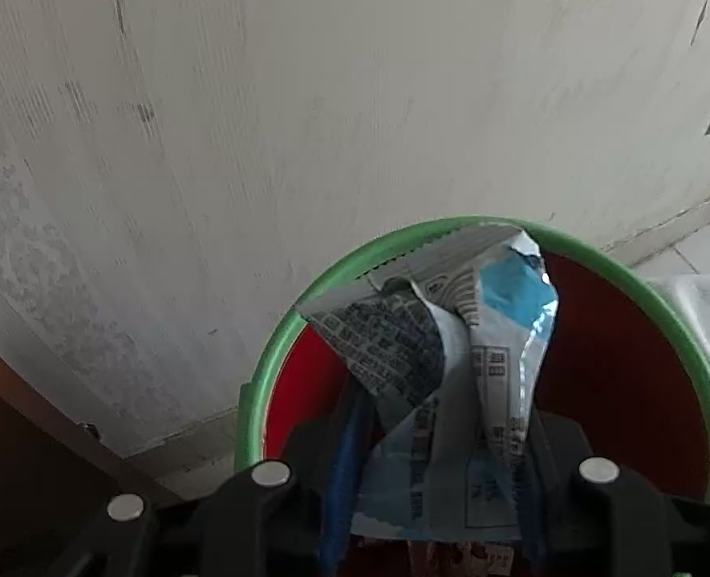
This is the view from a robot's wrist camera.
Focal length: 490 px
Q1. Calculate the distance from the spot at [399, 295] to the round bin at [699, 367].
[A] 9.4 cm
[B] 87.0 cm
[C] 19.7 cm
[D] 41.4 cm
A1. C

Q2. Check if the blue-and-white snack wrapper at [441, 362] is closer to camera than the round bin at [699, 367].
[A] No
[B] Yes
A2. B

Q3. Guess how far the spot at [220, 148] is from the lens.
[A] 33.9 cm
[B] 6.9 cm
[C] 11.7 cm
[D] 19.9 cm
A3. A

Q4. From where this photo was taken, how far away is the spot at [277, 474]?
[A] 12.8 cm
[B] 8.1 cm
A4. B

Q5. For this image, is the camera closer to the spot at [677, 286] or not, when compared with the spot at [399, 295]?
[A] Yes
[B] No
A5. B

